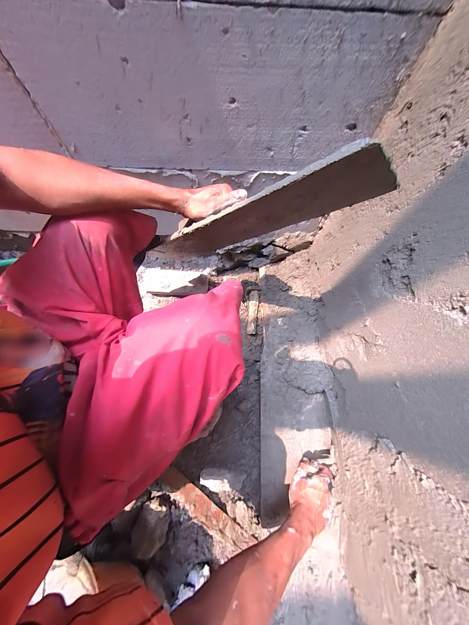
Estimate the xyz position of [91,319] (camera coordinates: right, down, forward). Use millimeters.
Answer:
(-237, 12, 332)

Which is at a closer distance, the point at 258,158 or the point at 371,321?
the point at 371,321

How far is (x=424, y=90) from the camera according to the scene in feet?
0.946

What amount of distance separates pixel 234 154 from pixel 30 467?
55.8cm

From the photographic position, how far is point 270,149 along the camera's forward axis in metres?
0.402

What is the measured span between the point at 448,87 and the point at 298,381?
0.567m

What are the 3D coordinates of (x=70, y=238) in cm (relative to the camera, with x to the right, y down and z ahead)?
(-24.7, -11.2, 30.1)

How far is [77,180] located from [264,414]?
617mm

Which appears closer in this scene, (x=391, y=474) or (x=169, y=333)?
(x=169, y=333)

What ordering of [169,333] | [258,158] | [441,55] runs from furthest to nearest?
[258,158], [441,55], [169,333]

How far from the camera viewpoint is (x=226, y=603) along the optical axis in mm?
237

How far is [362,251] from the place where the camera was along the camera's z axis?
414 millimetres

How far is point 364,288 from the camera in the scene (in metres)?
0.400

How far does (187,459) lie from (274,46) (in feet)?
2.698

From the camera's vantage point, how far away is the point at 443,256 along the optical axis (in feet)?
0.841

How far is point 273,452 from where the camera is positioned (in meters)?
0.520

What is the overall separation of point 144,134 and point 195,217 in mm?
210

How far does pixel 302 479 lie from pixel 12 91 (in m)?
0.871

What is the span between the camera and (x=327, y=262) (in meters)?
0.556

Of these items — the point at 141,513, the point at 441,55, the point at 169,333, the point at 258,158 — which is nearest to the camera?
the point at 169,333

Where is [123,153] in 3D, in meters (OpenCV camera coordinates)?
(-0.224, -0.322, 0.404)

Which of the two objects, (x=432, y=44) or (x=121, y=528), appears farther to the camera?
(x=121, y=528)

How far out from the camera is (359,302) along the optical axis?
413 mm
